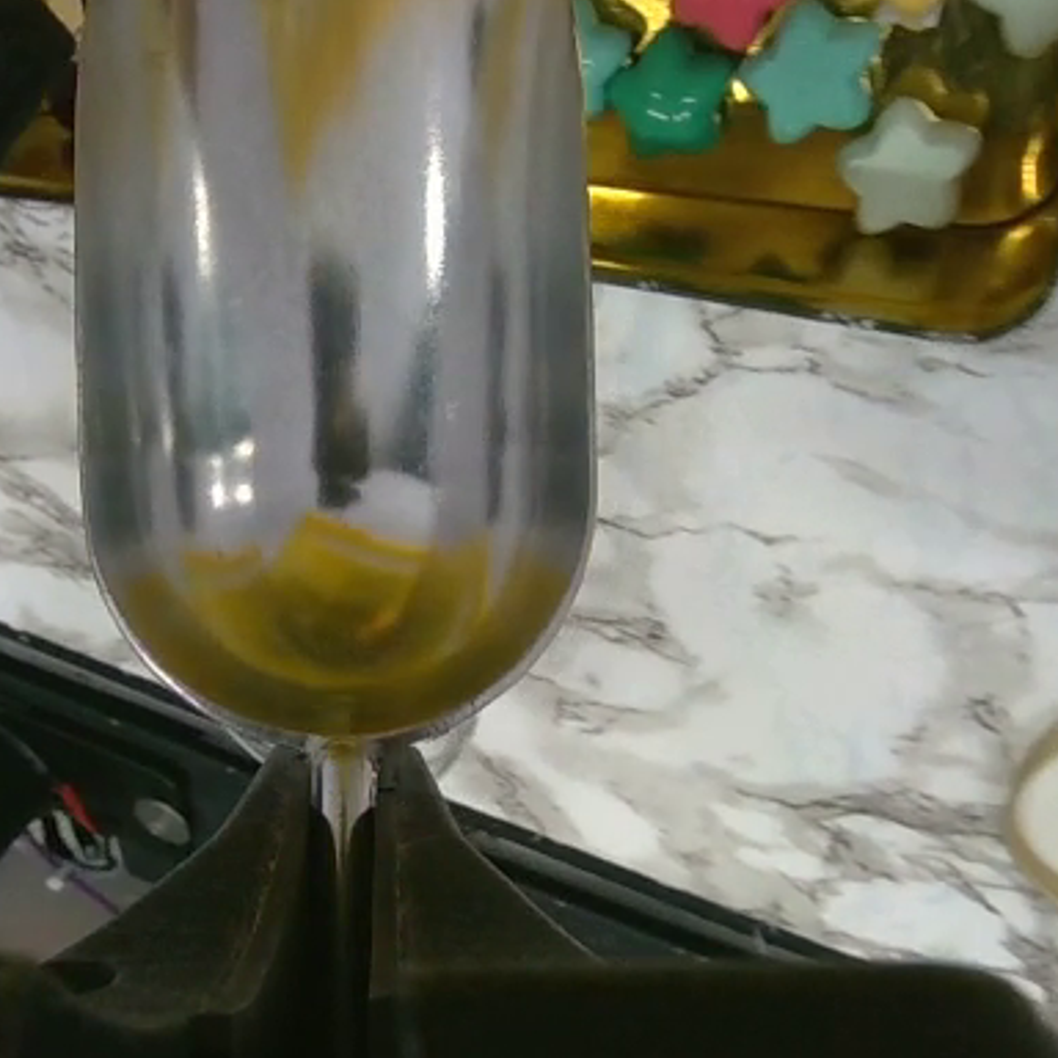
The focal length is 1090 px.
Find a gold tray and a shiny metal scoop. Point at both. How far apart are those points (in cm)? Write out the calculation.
Gold tray: at (745, 224), depth ~ 21.7 cm
Shiny metal scoop: at (334, 257), depth ~ 11.0 cm
Gap in the image plane ~ 8.7 cm
Depth gap = 21.7 - 11.0 = 10.7 cm
Straight-line distance = sqrt(gap in the image plane**2 + depth gap**2) = sqrt(8.7**2 + 10.7**2) = 13.8 cm
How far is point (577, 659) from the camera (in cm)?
33.4
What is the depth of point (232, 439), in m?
0.11
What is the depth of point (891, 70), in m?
0.19
